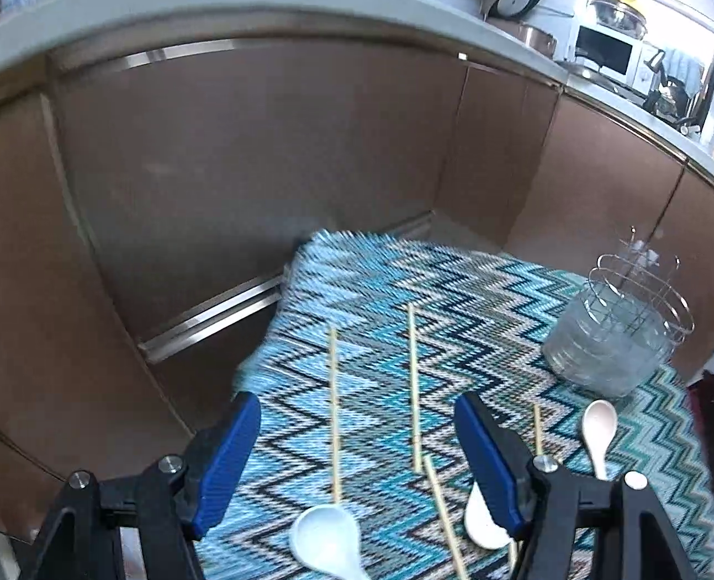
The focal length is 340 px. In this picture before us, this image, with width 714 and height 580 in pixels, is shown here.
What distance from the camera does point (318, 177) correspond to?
0.41 metres

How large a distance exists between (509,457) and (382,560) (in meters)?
0.18

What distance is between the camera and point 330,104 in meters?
0.34

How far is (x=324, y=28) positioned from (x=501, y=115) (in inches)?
19.68

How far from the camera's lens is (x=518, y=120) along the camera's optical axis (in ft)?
2.25

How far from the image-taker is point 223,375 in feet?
1.58

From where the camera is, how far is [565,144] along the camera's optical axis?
84.6cm

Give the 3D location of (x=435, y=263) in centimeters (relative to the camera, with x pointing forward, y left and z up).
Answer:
(44.2, -10.4, 3.6)

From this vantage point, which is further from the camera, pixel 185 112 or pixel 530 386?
pixel 530 386

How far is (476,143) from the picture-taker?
619mm

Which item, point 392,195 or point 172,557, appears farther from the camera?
point 392,195

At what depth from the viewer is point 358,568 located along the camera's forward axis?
17.8 centimetres

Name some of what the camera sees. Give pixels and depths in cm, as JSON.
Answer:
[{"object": "white spoon", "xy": [479, 520], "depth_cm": 20.4}, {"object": "light blue spoon", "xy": [341, 553], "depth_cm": 18.4}]

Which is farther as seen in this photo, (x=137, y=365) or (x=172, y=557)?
(x=137, y=365)

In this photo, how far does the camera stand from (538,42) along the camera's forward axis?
93.4 centimetres

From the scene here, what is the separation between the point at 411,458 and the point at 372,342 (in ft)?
0.41

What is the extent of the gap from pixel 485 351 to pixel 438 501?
6.79 inches

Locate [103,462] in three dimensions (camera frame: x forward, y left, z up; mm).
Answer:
(378, 411, -271)
